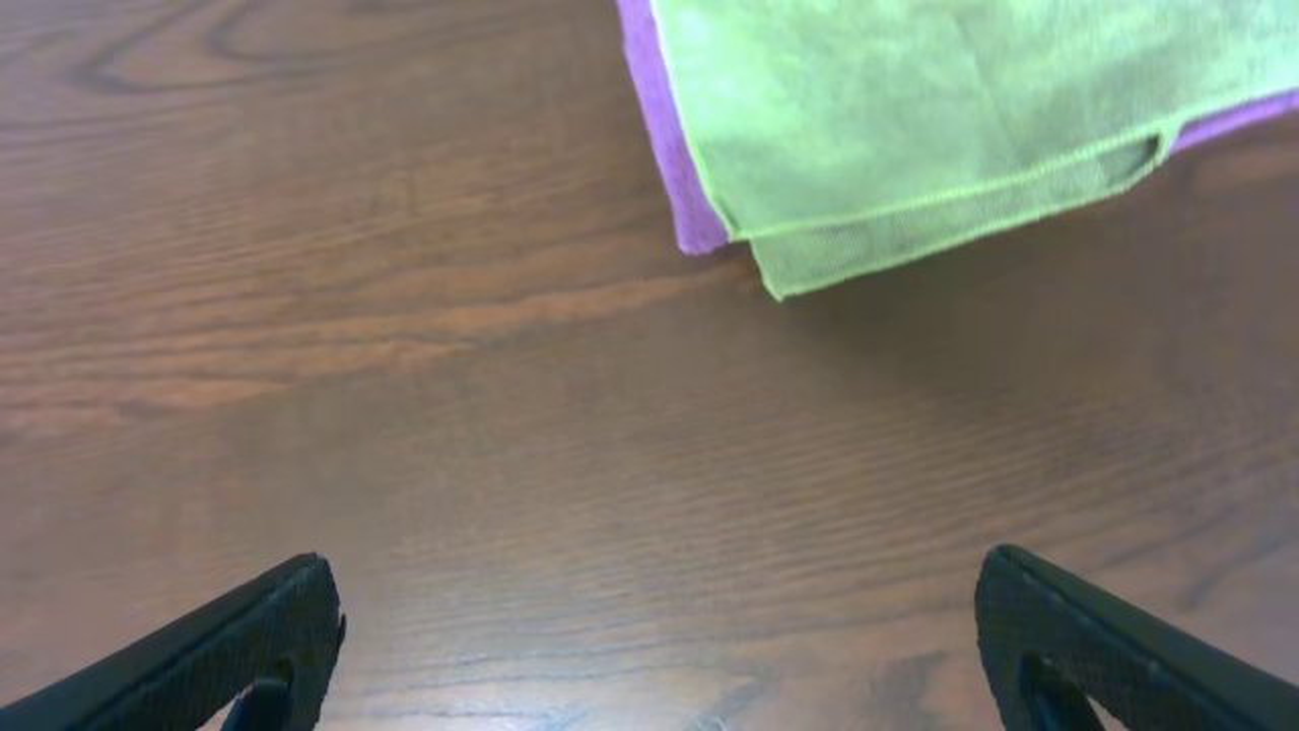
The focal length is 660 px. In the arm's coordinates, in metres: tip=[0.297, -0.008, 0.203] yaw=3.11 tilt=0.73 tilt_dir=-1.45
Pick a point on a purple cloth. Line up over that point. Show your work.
Purple cloth: pixel (701, 230)
Where the gripper would land: (708, 576)
Error right in the image ≈ 0.000 m
Error up in the image ≈ 0.165 m
Image right, in the arm's axes = (cos(yaw), sin(yaw)) = (cos(3.11), sin(3.11)) = (-1.000, 0.032)
Image up, in the arm's axes = (-sin(yaw), cos(yaw)) = (-0.032, -1.000)
Move = error right * image right + error up * image up = 0.000 * (-1.000, 0.032) + 0.165 * (-0.032, -1.000) = (-0.005, -0.165) m
Target = tip + move = (0.297, -0.008) + (-0.005, -0.165) = (0.292, -0.173) m
Length of the move = sqrt((-0.005)^2 + (-0.165)^2) = 0.165 m
Lined up already (within 0.02 m)? 0.165 >= 0.02, so no
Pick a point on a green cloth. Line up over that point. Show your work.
Green cloth: pixel (904, 124)
Where the gripper would land: (708, 576)
Error right in the image ≈ 0.098 m
Error up in the image ≈ 0.204 m
Image right, in the arm's axes = (cos(yaw), sin(yaw)) = (cos(3.11), sin(3.11)) = (-1.000, 0.032)
Image up, in the arm's axes = (-sin(yaw), cos(yaw)) = (-0.032, -1.000)
Move = error right * image right + error up * image up = 0.098 * (-1.000, 0.032) + 0.204 * (-0.032, -1.000) = (-0.105, -0.201) m
Target = tip + move = (0.297, -0.008) + (-0.105, -0.201) = (0.192, -0.209) m
Length of the move = sqrt((-0.105)^2 + (-0.201)^2) = 0.227 m
Lined up already (within 0.02 m)? 0.227 >= 0.02, so no
